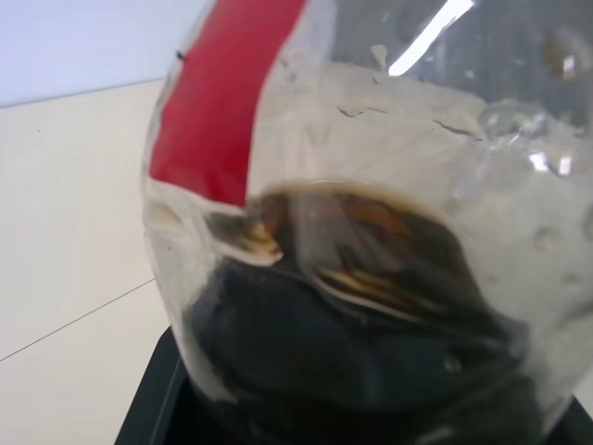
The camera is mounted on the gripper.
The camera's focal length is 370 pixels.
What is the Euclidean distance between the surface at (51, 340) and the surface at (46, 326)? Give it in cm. 1.1
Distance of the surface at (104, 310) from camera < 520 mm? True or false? True
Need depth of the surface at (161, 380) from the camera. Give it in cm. 6.5
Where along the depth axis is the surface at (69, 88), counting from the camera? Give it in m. 0.489
